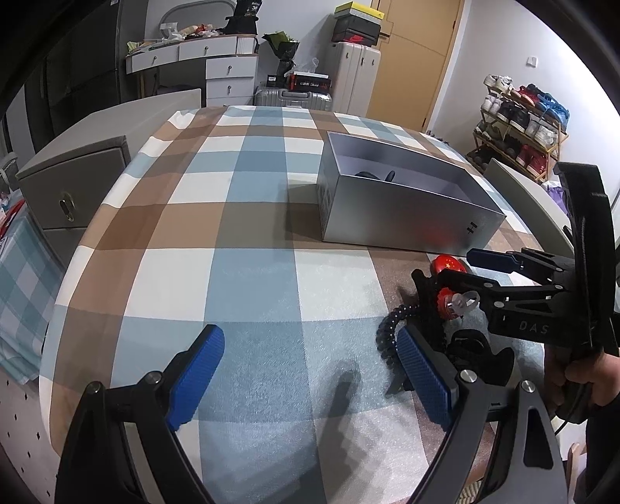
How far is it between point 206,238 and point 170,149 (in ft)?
0.73

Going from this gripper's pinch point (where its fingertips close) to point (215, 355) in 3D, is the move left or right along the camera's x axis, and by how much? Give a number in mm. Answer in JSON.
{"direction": "left", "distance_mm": 43}

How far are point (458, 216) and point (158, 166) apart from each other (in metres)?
0.35

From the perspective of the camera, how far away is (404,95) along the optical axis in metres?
1.75

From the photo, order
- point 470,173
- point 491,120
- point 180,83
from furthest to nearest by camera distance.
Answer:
point 180,83 > point 491,120 > point 470,173

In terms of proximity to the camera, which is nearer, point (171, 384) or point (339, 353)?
point (171, 384)

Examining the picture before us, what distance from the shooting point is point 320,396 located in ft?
0.39

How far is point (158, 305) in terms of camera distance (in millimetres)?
137

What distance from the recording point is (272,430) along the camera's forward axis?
4.06 inches

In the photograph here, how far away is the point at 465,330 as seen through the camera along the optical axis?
0.13m

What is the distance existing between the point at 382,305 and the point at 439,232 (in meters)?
0.09

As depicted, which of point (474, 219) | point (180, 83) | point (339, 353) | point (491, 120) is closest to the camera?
point (339, 353)

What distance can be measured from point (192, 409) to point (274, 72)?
2.13 meters

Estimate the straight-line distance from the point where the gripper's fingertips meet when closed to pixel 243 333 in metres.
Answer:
0.04

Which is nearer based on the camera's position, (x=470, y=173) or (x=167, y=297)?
(x=167, y=297)

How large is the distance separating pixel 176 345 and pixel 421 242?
0.21m

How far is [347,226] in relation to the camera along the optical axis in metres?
0.19

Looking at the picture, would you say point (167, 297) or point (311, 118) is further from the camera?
point (311, 118)

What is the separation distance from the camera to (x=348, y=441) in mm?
104

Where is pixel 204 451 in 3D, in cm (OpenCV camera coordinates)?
(-5.5, 9.7, 8.7)

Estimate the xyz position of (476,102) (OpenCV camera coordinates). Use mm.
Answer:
(1457, -1423, 1335)

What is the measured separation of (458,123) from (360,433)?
250.7 centimetres

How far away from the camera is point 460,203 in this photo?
16.5cm

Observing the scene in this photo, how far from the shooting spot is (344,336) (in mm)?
147

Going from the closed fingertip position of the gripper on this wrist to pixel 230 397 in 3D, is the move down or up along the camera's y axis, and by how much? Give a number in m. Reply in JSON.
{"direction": "down", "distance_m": 0.037}

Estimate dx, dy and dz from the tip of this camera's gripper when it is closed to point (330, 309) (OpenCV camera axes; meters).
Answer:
(0.014, -0.005, 0.028)

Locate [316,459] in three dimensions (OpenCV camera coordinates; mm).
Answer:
(3, 102, 95)
